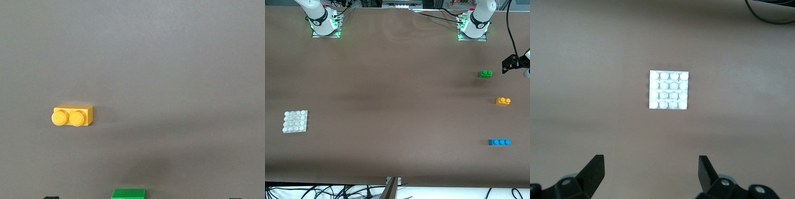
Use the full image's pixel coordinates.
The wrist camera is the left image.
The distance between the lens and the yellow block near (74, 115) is 504 millimeters.
